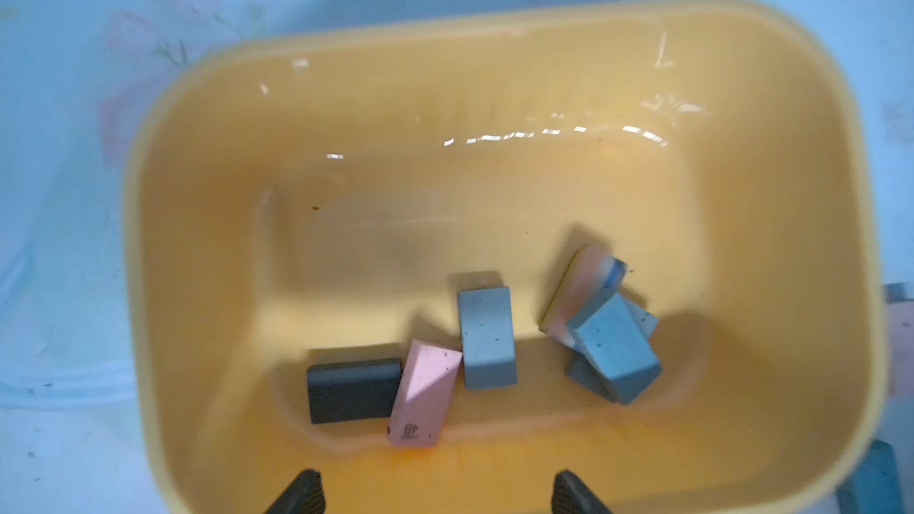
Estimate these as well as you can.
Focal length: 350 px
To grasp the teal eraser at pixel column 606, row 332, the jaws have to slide right.
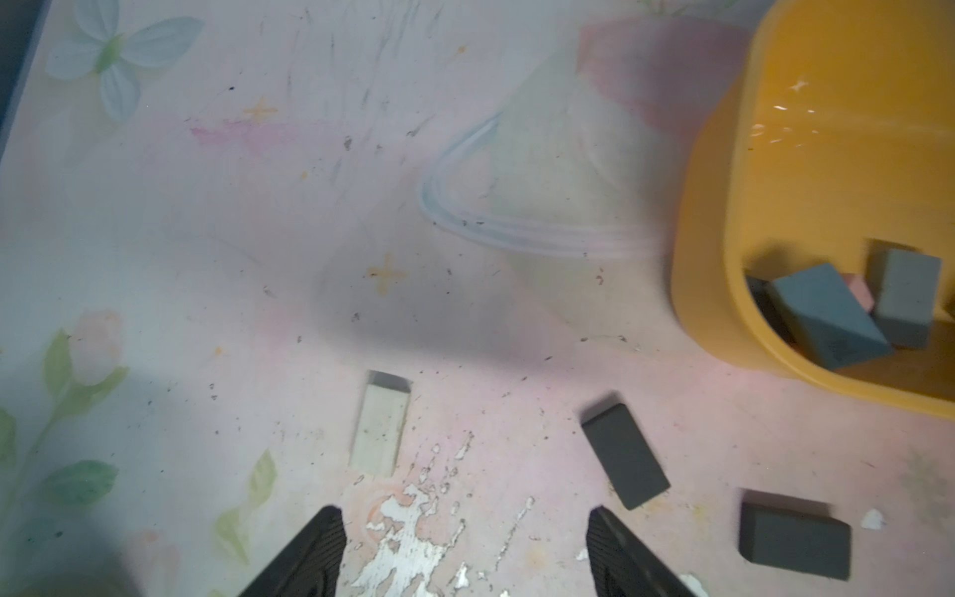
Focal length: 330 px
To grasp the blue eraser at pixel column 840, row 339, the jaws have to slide right.
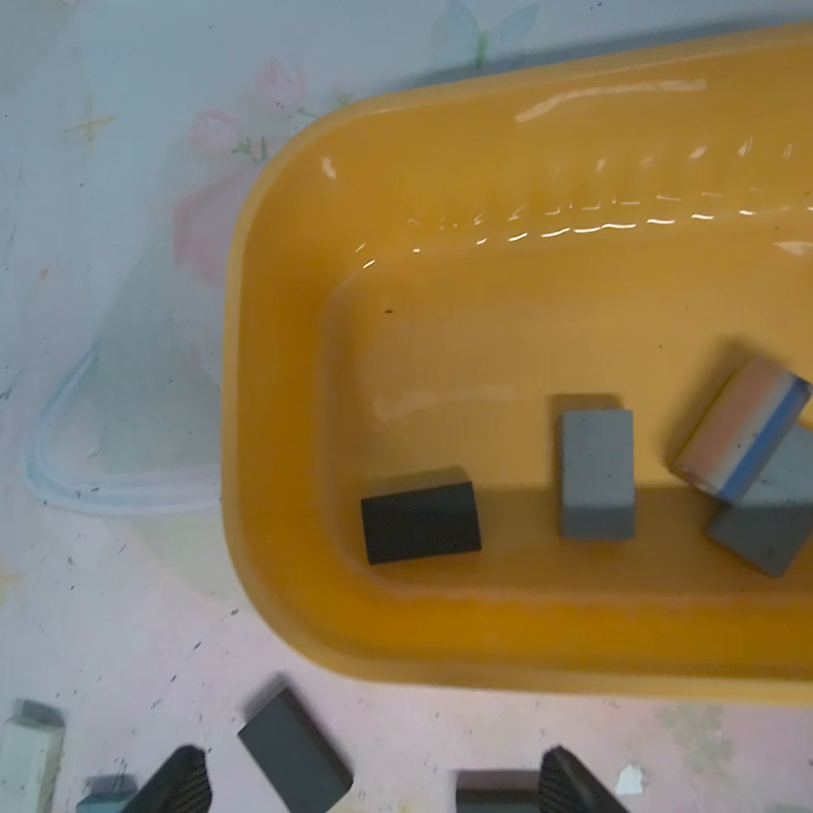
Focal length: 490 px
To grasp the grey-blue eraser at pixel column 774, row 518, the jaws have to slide right.
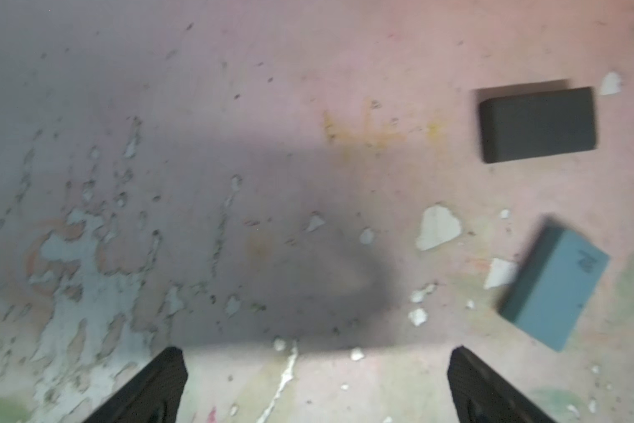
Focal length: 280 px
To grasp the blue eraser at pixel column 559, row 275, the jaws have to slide right.
